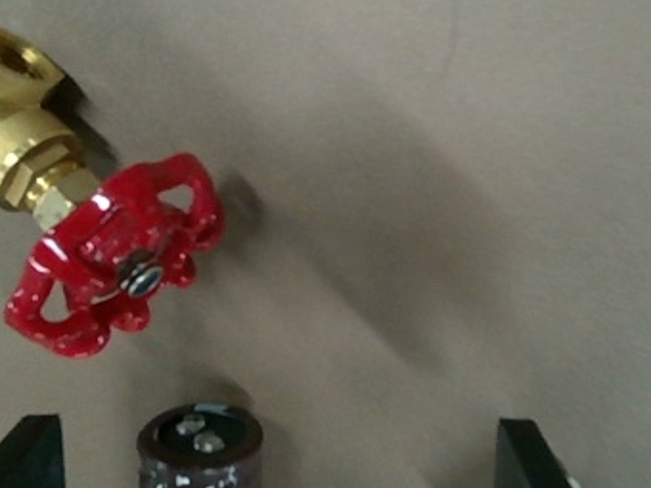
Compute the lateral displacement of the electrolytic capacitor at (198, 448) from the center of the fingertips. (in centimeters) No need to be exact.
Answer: 2 cm to the left.
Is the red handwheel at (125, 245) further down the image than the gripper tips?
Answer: No.
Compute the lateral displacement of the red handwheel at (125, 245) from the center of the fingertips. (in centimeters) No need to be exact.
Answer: 3 cm to the left.
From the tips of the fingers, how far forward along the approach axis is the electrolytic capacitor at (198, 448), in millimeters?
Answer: 11 mm.
